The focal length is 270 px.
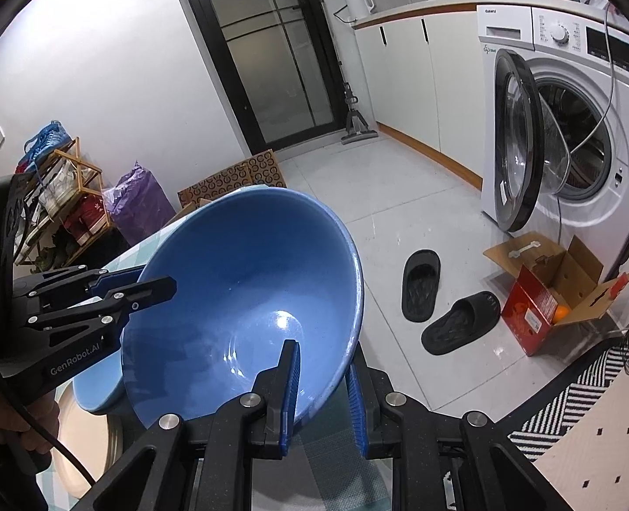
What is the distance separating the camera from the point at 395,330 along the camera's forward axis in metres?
0.741

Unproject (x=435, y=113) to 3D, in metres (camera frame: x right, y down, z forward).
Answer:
(0.597, -0.731, 1.126)

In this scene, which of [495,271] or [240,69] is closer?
[495,271]

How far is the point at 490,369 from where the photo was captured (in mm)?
563

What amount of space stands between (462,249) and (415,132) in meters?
0.885

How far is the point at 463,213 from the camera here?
101.2 cm

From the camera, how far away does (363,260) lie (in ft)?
3.187

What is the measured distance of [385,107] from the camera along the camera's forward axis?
1.585 meters

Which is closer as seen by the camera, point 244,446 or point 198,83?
point 244,446

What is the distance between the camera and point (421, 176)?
1.290m

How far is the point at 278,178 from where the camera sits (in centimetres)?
122.4

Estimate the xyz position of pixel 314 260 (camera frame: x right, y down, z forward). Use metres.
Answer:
(0.000, 0.003, 0.183)

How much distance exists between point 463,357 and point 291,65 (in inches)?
73.79

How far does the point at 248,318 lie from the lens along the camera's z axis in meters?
0.209

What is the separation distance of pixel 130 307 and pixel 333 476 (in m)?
0.209

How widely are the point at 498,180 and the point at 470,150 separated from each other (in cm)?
43.1

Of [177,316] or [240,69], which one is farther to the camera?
[240,69]
